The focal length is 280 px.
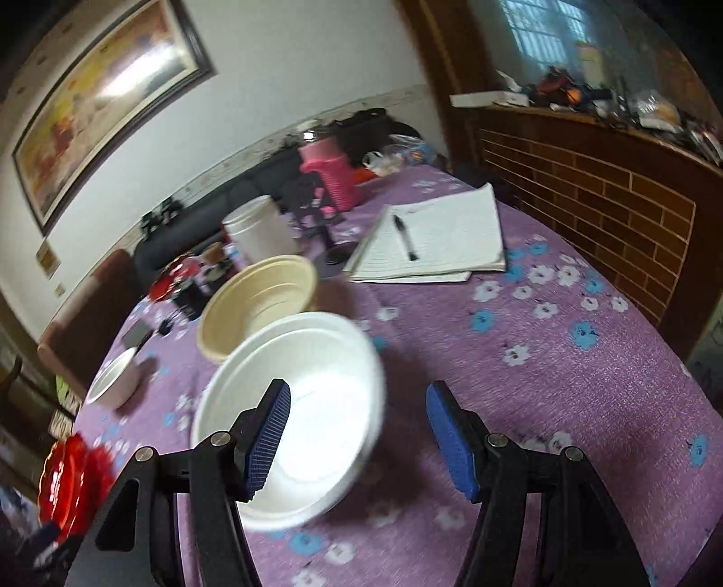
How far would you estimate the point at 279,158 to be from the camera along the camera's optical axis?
1282 mm

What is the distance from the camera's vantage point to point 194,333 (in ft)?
1.25

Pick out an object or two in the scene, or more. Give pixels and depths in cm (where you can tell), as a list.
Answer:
- cream plastic bowl (258, 307): 33.3 cm
- pen (405, 239): 33.3 cm
- white foam bowl (294, 407)

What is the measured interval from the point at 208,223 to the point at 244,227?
117.4 centimetres

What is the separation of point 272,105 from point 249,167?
401mm

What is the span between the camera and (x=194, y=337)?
1.215 ft

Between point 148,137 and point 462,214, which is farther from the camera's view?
point 148,137

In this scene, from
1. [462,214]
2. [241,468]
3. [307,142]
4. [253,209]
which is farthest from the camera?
[307,142]

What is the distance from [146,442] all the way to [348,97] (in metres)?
1.76

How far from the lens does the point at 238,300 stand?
319mm

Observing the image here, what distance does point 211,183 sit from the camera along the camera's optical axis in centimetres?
138.8

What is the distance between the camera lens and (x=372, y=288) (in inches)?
11.95

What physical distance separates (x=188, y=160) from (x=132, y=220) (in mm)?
583

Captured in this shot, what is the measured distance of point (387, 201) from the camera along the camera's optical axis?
1.526 ft

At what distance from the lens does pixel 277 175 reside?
127.1 cm

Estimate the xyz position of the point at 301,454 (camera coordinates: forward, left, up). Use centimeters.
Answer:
(18.8, 4.2, -10.8)

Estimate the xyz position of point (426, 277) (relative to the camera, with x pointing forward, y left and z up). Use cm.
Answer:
(27.9, -7.2, 3.6)

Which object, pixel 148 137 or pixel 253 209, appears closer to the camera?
pixel 253 209
